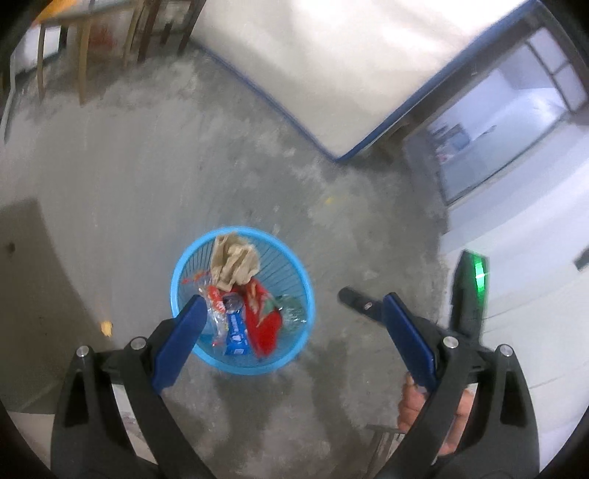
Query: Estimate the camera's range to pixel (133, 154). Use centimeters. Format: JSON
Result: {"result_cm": 54.4}
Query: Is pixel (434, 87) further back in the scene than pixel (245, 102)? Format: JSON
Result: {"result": false}
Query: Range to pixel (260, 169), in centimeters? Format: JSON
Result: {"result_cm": 78.8}
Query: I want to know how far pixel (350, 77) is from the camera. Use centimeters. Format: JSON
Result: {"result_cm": 79.2}
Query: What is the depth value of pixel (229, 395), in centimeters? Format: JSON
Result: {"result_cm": 42.2}
